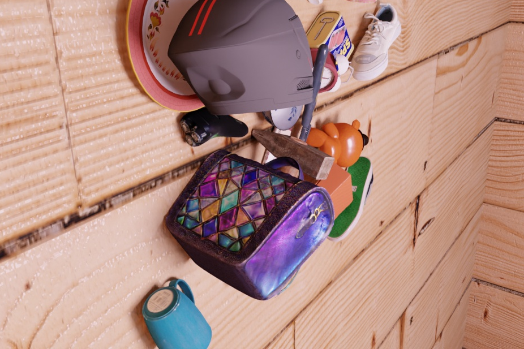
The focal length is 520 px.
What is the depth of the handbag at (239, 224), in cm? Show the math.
Opposite edges: (190, 178), (308, 257)
Physical span parallel to the image plane ≈ 22.6 cm
Span in the image = √((308 - 190)² + (257 - 178)²) = 142 px
Distance = focal length × physical span / span in the image = 520 × 22.6 / 142 = 82.8 cm
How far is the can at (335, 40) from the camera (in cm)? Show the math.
Opposite edges: (307, 28), (348, 66)
Physical span parallel to the image plane ≈ 11.4 cm
Span in the image = √((348 - 307)² + (66 - 28)²) = 56 px
Distance = focal length × physical span / span in the image = 520 × 11.4 / 56 = 105.9 cm
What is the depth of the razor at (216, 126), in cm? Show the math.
Opposite edges: (184, 137), (246, 124)
Physical span parallel to the image plane ≈ 10.2 cm
Span in the image = √((246 - 184)² + (137 - 124)²) = 63 px
Distance = focal length × physical span / span in the image = 520 × 10.2 / 63 = 84.2 cm
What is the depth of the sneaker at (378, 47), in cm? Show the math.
Opposite edges: (388, 3), (365, 81)
Physical span parallel to the image plane ≈ 18.8 cm
Span in the image = √((388 - 365)² + (81 - 3)²) = 81 px
Distance = focal length × physical span / span in the image = 520 × 18.8 / 81 = 120.7 cm
